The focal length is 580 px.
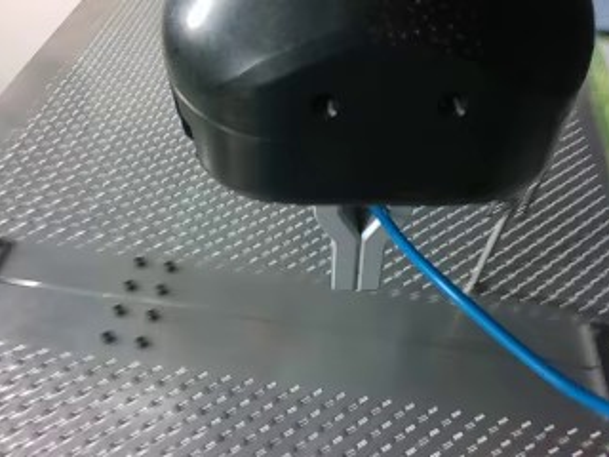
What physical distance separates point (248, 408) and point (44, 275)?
0.242 meters

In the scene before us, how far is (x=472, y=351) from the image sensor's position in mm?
536

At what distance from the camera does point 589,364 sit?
535mm

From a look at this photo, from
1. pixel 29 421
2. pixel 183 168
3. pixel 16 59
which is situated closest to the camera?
pixel 29 421

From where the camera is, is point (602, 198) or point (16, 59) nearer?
point (602, 198)

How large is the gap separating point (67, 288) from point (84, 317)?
0.131 ft

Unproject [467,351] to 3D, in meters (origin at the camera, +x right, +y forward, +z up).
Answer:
(0.152, 0.536, -0.115)

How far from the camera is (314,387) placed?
49.8cm

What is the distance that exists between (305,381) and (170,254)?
7.72 inches

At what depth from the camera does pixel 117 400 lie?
47.6 cm

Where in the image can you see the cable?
[514,343]

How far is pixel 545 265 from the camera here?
61.9cm

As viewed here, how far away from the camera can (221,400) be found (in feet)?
1.593

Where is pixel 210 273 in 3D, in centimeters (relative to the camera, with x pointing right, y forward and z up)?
(-9.4, 57.7, -4.5)

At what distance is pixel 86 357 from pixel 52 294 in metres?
0.081

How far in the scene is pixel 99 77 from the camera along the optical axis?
802mm

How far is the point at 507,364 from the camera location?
529mm

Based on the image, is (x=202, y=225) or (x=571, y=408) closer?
(x=571, y=408)
